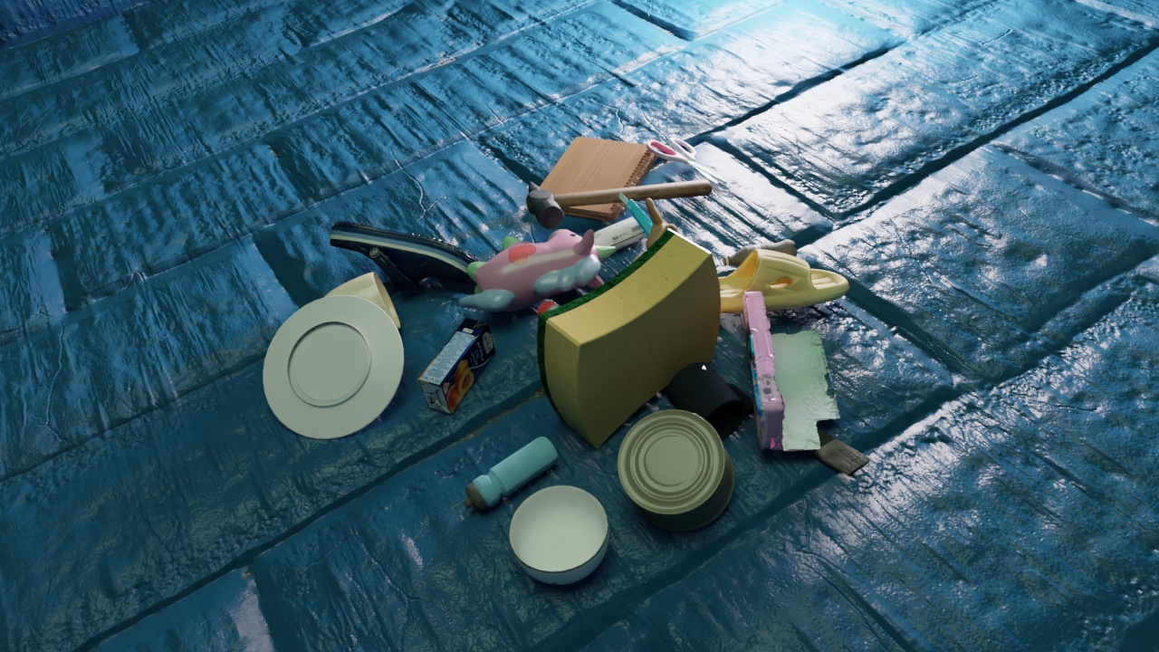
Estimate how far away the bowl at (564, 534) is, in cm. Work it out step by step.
Edge pixels: (508, 534), (609, 534)
True size across the view ≈ 11.5 cm
Size in the image = 609 - 508 = 101 px
Focal length ≈ 830 px
Distance from the camera = focal length * true size / size in the image = 830 * 11.5 / 101 = 94.5 cm
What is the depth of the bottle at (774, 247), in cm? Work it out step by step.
Edge pixels: (723, 259), (795, 246)
True size across the view ≈ 11.2 cm
Size in the image = sqrt((795 - 723)^2 + (259 - 246)^2) = 73 px
Distance from the camera = focal length * true size / size in the image = 830 * 11.2 / 73 = 127.3 cm
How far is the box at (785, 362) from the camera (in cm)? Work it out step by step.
Edge pixels: (759, 291), (779, 450)
True size across the view ≈ 20.5 cm
Size in the image = sqrt((779 - 759)^2 + (450 - 291)^2) = 160 px
Distance from the camera = focal length * true size / size in the image = 830 * 20.5 / 160 = 106.3 cm
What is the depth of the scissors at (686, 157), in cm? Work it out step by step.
Edge pixels: (645, 143), (722, 180)
True size across the view ≈ 15.3 cm
Size in the image = sqrt((722 - 645)^2 + (180 - 143)^2) = 85 px
Distance from the camera = focal length * true size / size in the image = 830 * 15.3 / 85 = 149.4 cm
